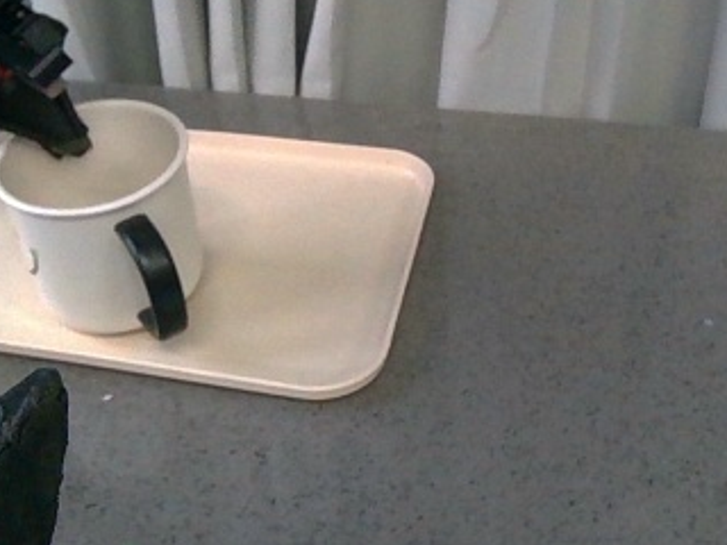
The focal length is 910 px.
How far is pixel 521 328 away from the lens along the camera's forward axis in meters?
0.476

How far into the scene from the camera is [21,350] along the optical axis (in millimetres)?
461

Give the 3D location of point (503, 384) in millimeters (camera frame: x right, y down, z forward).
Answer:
(68, 54, 444)

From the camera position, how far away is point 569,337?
18.52 inches

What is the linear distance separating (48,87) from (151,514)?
199mm

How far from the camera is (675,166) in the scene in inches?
24.05

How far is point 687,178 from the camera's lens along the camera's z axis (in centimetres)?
59.9

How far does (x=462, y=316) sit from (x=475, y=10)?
23.8cm

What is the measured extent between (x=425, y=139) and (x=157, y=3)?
0.231m

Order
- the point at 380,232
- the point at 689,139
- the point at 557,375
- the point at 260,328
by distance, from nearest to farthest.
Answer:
the point at 557,375 → the point at 260,328 → the point at 380,232 → the point at 689,139

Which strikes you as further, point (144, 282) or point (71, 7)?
point (71, 7)

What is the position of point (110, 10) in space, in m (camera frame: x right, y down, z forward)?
(-0.204, -0.211, 0.713)

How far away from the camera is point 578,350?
462 mm

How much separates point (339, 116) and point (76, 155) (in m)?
0.255

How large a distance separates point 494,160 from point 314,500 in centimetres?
31.0

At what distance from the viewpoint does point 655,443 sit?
16.22 inches

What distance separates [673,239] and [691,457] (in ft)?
0.568

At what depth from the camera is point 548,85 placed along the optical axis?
640 millimetres

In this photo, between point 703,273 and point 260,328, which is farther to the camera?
point 703,273

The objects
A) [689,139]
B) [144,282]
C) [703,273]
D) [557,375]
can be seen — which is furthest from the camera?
[689,139]

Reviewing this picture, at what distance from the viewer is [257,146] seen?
0.625 meters

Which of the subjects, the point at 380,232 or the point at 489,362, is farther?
the point at 380,232

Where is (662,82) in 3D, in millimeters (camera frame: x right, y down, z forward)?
(218, -138, 647)
